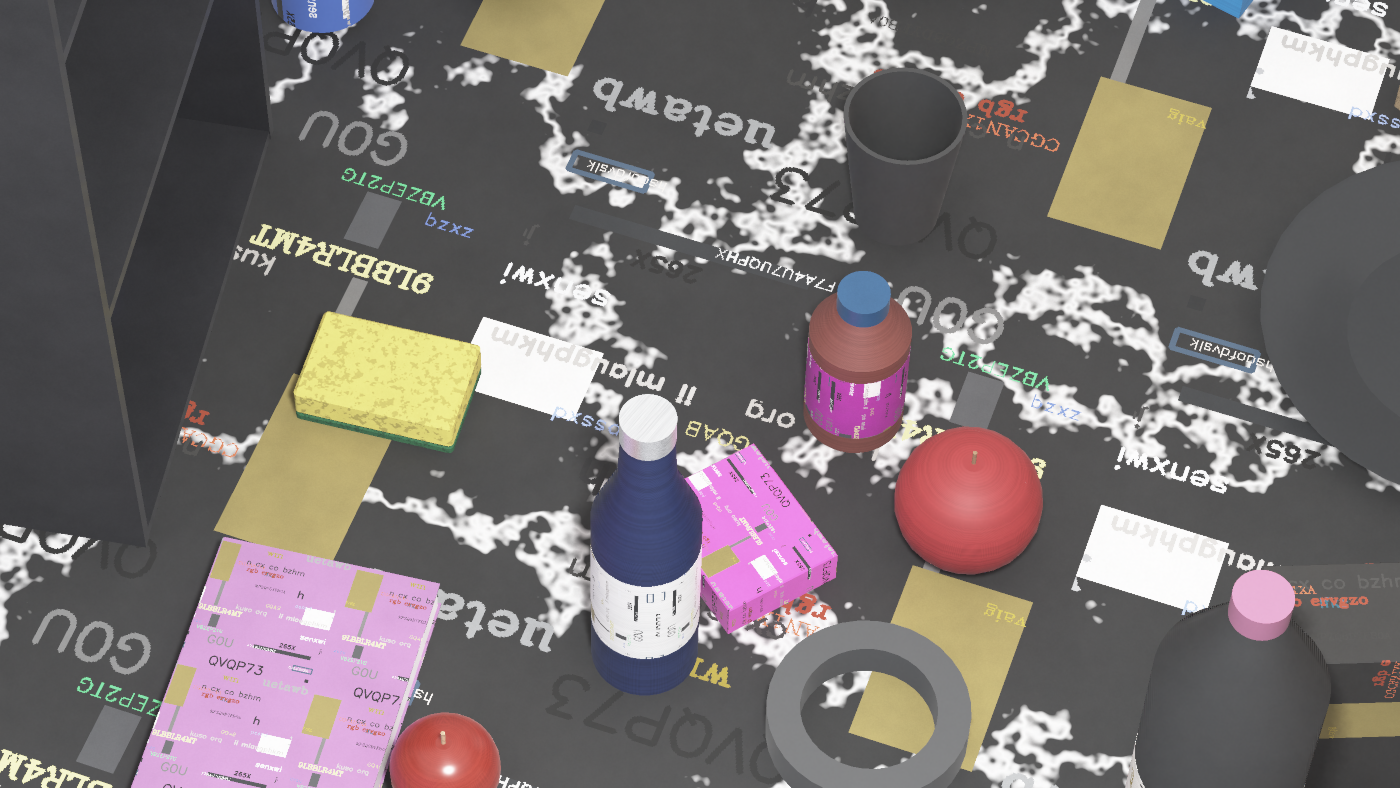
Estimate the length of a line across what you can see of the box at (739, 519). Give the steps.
Real size ≈ 9.4 cm
Edge pixels: (710, 465), (784, 604)
Apparent size = sqrt((784 - 710)^2 + (604 - 465)^2) = 157 px
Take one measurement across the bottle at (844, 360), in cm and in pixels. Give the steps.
Real size ≈ 5.7 cm
Edge pixels: (807, 357), (908, 366)
Apparent size = sqrt((908 - 807)^2 + (366 - 357)^2) = 101 px
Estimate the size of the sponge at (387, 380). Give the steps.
Real size ≈ 10.0 cm
Edge pixels: (305, 362), (471, 400)
Apparent size = sqrt((471 - 305)^2 + (400 - 362)^2) = 170 px
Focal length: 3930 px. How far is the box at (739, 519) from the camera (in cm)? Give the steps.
Depth = focal length * real size / apparent size = 3930 * 9.4 / 157 = 235.3 cm
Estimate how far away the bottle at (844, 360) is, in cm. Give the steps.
Depth = focal length * real size / apparent size = 3930 * 5.7 / 101 = 221.8 cm
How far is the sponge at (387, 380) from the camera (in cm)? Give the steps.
Depth = focal length * real size / apparent size = 3930 * 10.0 / 170 = 231.2 cm
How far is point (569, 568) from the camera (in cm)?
223.6
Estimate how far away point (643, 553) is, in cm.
207.2
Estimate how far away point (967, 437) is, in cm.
220.3
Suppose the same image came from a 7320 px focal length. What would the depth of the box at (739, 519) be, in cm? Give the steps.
Depth = focal length * real size / apparent size = 7320 * 9.4 / 157 = 438.3 cm
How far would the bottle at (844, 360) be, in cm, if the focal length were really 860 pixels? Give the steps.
Depth = focal length * real size / apparent size = 860 * 5.7 / 101 = 48.5 cm
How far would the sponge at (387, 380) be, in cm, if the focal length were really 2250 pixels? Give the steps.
Depth = focal length * real size / apparent size = 2250 * 10.0 / 170 = 132.4 cm
